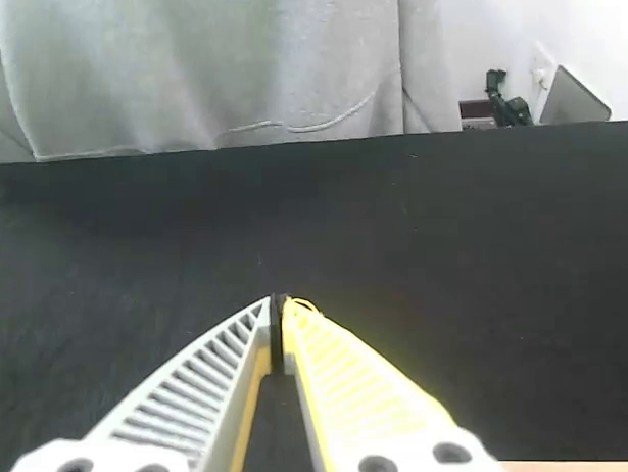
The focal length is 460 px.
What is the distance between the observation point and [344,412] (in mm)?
86

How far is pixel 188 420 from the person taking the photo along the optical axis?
0.085 meters

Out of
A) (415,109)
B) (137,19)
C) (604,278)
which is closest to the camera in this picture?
(604,278)

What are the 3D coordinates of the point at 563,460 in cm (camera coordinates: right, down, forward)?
(12.7, 11.4, 24.2)

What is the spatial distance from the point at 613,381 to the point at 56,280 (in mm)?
376

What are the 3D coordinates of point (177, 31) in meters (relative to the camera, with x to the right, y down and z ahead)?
(-0.123, -0.184, 0.412)

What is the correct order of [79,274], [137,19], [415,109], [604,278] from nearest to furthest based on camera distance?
[604,278]
[79,274]
[137,19]
[415,109]

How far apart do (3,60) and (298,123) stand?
27.7 cm

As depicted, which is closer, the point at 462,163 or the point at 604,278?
the point at 604,278

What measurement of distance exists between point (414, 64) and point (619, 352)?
0.328 meters

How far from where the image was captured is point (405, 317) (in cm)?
30.8

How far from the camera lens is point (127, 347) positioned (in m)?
0.301

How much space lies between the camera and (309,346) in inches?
4.19

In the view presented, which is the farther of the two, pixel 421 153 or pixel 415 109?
pixel 415 109

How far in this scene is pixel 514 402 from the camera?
264 millimetres

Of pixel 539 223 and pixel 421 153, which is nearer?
pixel 539 223

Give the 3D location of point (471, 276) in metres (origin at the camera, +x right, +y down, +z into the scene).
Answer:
(0.110, 0.028, 0.330)

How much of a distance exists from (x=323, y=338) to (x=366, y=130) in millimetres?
433

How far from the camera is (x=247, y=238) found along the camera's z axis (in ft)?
1.210

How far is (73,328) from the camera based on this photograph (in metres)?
0.315

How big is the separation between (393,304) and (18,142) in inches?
17.15

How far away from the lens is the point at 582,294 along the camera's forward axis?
314mm

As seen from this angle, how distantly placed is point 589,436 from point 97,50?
1.510 feet
